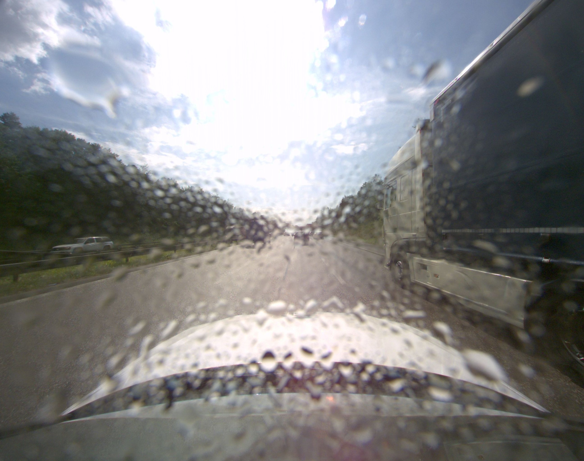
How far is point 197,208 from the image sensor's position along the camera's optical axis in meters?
73.2

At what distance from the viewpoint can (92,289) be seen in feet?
19.2

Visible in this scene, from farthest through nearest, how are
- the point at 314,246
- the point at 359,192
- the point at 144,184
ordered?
the point at 359,192, the point at 144,184, the point at 314,246

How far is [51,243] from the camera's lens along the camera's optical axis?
2861cm

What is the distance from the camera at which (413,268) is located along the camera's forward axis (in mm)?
5114

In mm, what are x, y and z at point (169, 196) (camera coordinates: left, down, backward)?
(37213, -9463, -64130)

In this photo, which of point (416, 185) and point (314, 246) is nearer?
point (416, 185)

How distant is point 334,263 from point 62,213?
4210 cm

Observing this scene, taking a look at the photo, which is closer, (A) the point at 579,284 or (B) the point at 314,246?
(A) the point at 579,284

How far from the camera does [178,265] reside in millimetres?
10405

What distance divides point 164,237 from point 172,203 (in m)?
16.6

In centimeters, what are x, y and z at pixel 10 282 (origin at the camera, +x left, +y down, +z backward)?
(823, 150, -629)

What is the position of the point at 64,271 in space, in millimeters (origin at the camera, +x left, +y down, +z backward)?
(8353, 1508, -7864)

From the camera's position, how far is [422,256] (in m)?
4.69

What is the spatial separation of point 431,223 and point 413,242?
79cm

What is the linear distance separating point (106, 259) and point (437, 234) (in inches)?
449

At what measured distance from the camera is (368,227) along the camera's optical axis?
3992cm

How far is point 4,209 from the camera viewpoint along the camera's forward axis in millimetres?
25909

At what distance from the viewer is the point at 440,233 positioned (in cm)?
412

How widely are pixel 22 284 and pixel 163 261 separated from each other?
18.0 ft

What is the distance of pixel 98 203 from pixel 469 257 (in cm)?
5164

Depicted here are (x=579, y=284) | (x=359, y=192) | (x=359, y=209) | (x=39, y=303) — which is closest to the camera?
(x=579, y=284)

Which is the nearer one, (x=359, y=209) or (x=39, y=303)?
(x=39, y=303)
